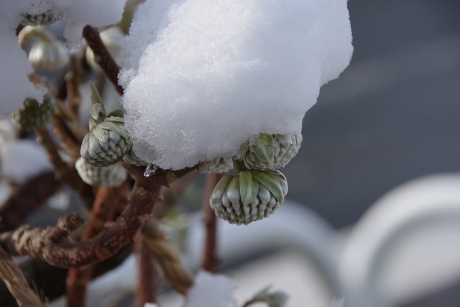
Q1. Is the gap between the camera and the point at (250, 77) smaller than 0.33 meters?
A1. yes

Q2. What's the z-distance of the green flower bud at pixel (104, 135) from the camera? (Unit: m)
A2. From where the picture was taken, the green flower bud at pixel (104, 135) is about 0.225 meters away.

Q3. What distance separates the point at (298, 49) from the camera? (Unit: m)
A3. Seen from the camera, the point at (298, 49) lies at a depth of 0.220 meters.

Q4. The point at (289, 68) is how far from the green flower bud at pixel (104, 135)? (Unit: m)
A4. The distance from the green flower bud at pixel (104, 135) to the point at (289, 68) is 0.080 meters.

Q5. Depth of the point at (210, 97) from the viewer? (Unit: m)
A5. From where the picture was taken, the point at (210, 97) is about 0.221 meters away.

Q6. Depth to the point at (289, 68), please. (Unit: m)
A6. The estimated depth of the point at (289, 68) from the camera is 0.218 meters.

